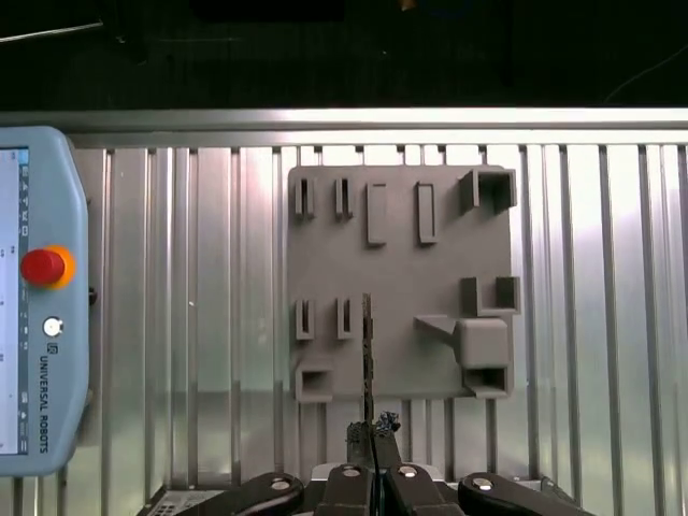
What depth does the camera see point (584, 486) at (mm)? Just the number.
398
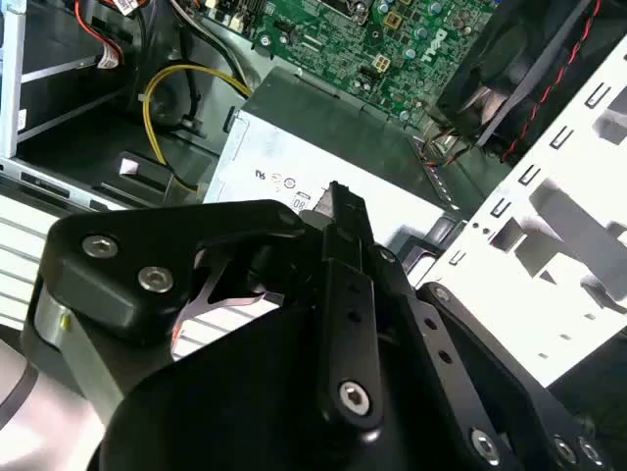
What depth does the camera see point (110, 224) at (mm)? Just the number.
83
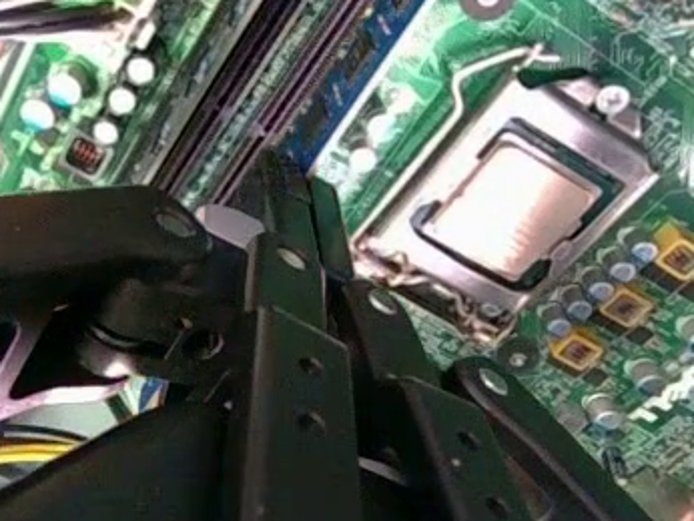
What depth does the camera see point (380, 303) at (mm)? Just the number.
136
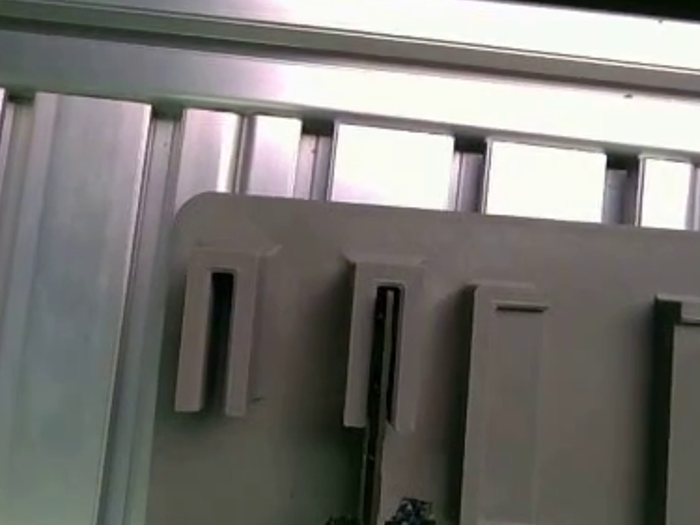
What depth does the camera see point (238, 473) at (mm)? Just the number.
184
